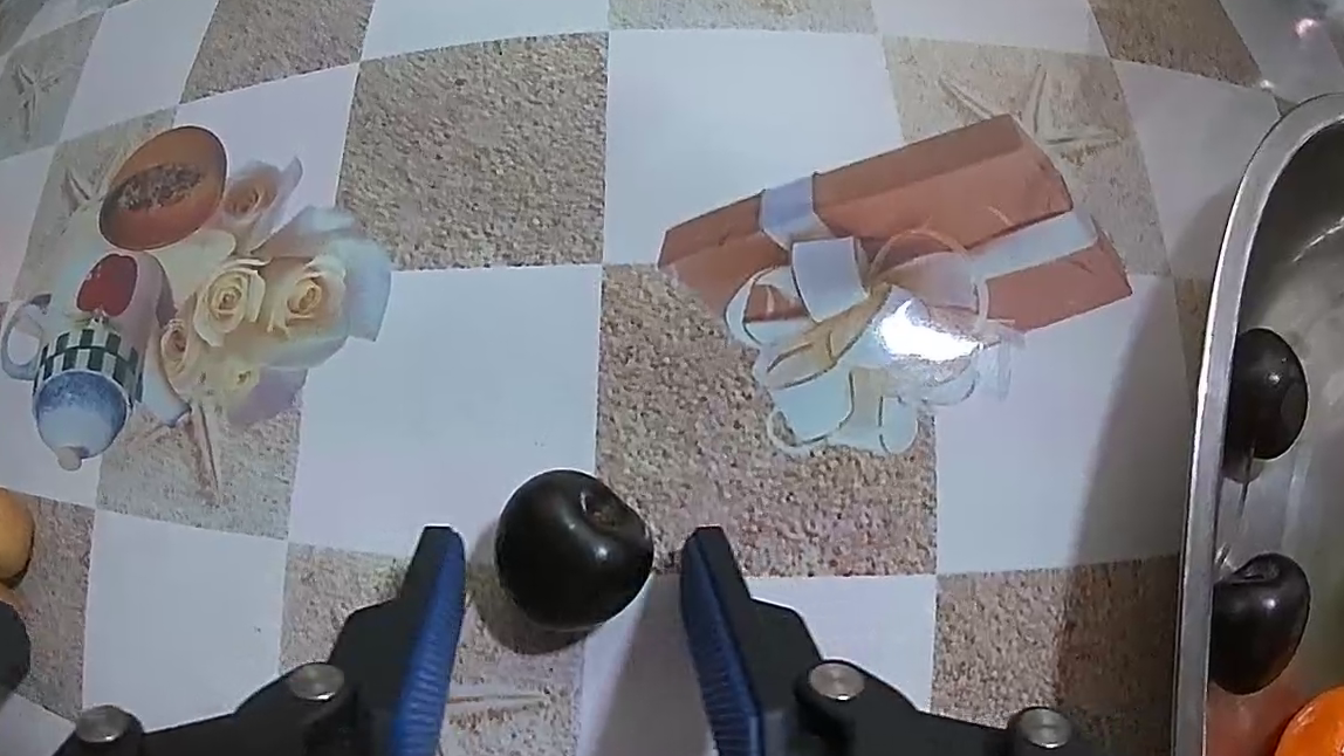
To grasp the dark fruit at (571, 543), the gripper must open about 0.026 m.
